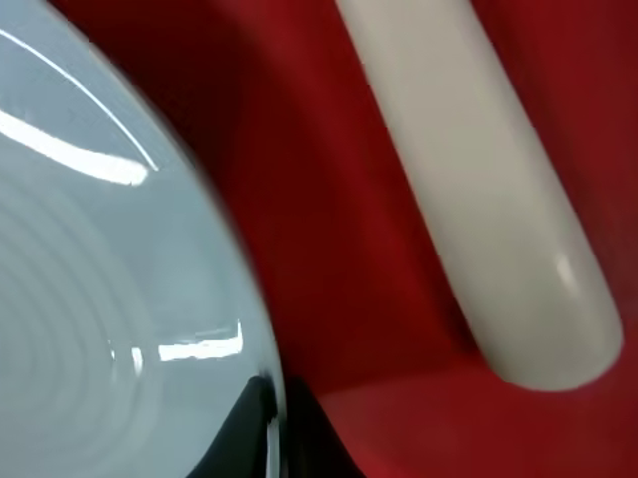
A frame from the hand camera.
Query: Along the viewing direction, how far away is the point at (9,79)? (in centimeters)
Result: About 8.1 cm
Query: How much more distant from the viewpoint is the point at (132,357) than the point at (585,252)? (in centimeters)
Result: About 2.7 cm
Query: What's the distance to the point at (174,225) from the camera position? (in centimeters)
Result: About 8.6 cm
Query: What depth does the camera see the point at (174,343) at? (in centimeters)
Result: About 9.6 cm
